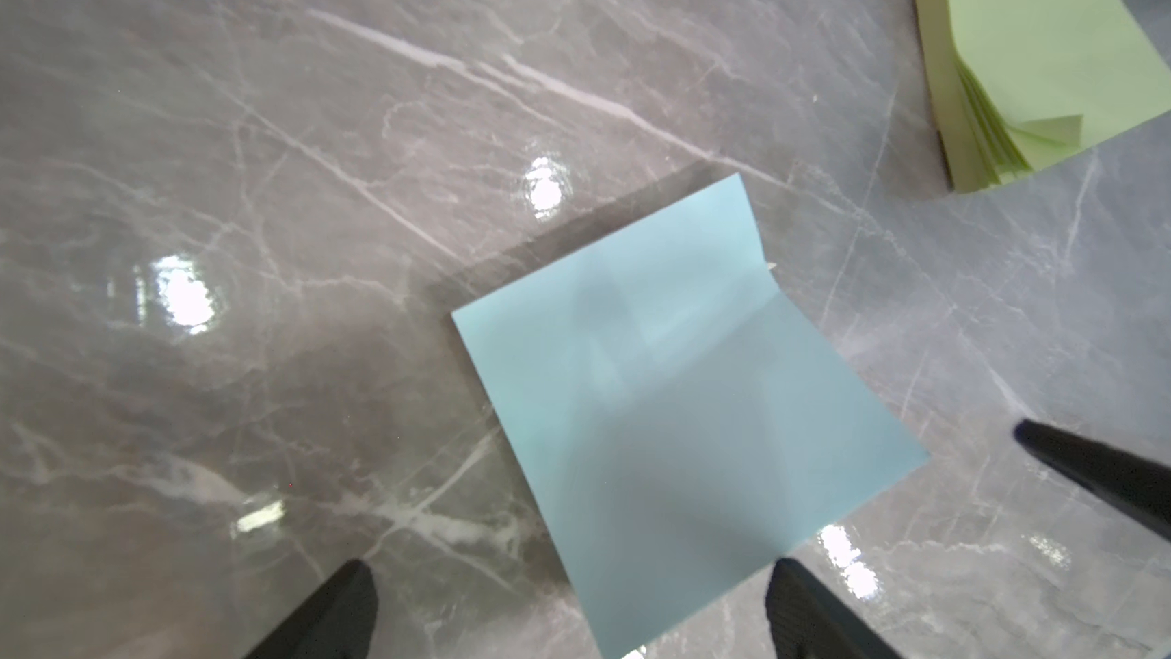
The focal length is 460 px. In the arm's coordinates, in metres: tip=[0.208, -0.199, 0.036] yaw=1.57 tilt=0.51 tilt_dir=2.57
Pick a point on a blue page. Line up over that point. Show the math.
Blue page: at (664, 412)
Going straight down, the gripper lands at: (575, 584)
Error right in the image ≈ 0.024 m
Error up in the image ≈ 0.031 m
Image right, in the arm's axes = (cos(yaw), sin(yaw)) = (cos(1.57), sin(1.57)) = (0.001, 1.000)
Image up, in the arm's axes = (-sin(yaw), cos(yaw)) = (-1.000, 0.001)
Move = error right × image right + error up × image up = 0.024 × (0.001, 1.000) + 0.031 × (-1.000, 0.001) = (-0.031, 0.024) m
New position = tip + move = (0.208, -0.199) + (-0.031, 0.024) = (0.177, -0.175) m
Length of the move = √((-0.031)² + 0.024²) = 0.039 m
Lined up before moving (within 0.02 m)? 0.039 ≥ 0.02, so no
